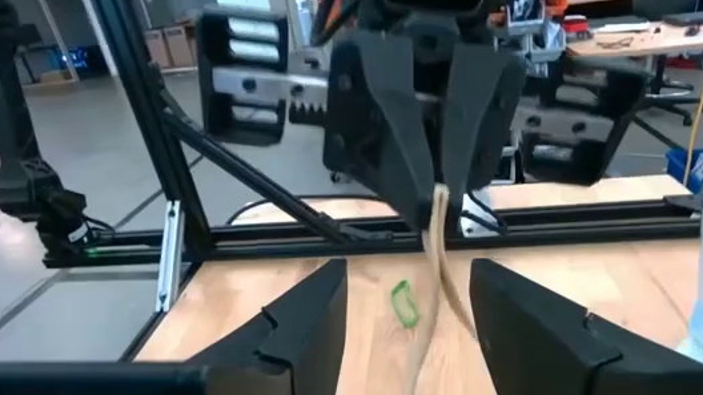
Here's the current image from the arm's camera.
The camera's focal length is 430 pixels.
From the camera's point of view, is the spot at pixel 621,220 more than 100 centimetres away?
no
depth from camera for the spot at pixel 152,349
Round it.
51 centimetres
Please report the distance between the lens and the spot at pixel 701,327. Round it.
36 centimetres
